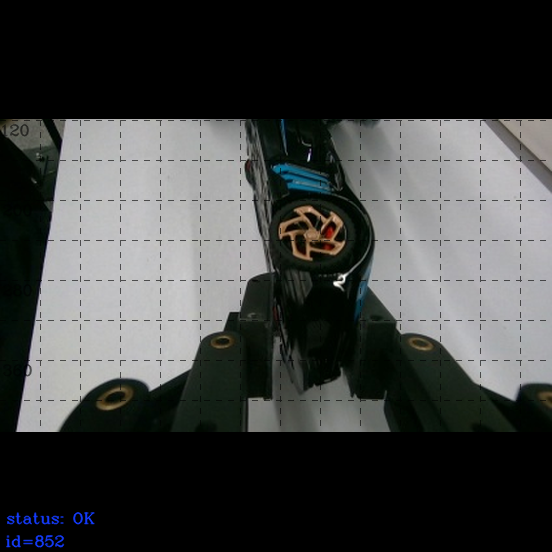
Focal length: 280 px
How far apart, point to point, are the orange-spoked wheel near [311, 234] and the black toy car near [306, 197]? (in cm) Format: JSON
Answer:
{"value_cm": 1.3}
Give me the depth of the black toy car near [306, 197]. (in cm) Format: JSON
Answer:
{"value_cm": 7.9}
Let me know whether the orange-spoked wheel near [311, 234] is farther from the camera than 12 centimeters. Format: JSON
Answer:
{"value": false}
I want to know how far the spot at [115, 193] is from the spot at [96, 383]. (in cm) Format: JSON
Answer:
{"value_cm": 10.5}
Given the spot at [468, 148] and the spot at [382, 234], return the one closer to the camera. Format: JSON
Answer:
{"value": "spot at [382, 234]"}
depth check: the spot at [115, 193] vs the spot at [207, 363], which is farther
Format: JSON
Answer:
{"value": "spot at [115, 193]"}
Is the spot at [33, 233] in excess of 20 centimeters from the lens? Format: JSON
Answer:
{"value": true}
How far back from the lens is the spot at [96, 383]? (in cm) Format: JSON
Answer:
{"value_cm": 11.5}
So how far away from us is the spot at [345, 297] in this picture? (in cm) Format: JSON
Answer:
{"value_cm": 7.0}
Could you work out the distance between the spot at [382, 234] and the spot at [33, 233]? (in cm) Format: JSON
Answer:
{"value_cm": 28.4}
